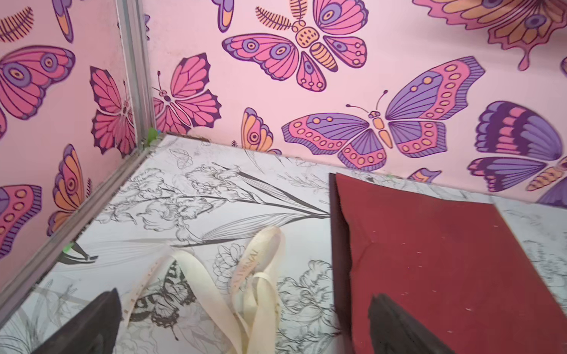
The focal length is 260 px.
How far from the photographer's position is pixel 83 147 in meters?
0.364

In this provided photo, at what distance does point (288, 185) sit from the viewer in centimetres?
45.4

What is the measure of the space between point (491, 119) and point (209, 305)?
54.6 cm

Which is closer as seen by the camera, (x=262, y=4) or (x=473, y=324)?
(x=473, y=324)

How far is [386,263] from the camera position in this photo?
0.369 meters

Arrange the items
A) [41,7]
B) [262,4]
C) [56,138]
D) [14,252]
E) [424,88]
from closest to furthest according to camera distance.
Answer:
[41,7], [14,252], [56,138], [262,4], [424,88]

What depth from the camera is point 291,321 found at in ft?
0.931

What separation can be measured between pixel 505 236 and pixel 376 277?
0.800 feet

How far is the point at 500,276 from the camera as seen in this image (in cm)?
39.3

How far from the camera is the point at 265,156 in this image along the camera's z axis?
509 mm

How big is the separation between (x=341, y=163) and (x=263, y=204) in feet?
0.754

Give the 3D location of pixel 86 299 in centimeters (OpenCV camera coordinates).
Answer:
(-20.6, 12.0, 24.5)

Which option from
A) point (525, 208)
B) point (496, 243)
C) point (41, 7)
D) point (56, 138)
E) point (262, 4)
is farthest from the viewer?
point (525, 208)

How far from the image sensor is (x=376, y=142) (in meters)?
0.540

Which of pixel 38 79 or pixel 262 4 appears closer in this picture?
pixel 38 79

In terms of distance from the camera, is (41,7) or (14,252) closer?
(41,7)

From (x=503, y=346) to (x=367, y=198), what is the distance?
0.214m

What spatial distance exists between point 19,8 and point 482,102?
677 mm

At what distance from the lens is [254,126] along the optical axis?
1.735ft

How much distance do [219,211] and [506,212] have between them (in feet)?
1.626

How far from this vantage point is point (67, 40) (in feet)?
0.973

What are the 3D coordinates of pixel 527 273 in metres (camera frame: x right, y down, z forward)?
(0.319, 0.119, 0.410)

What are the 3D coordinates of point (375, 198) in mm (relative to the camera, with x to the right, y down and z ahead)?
(150, 33, 469)
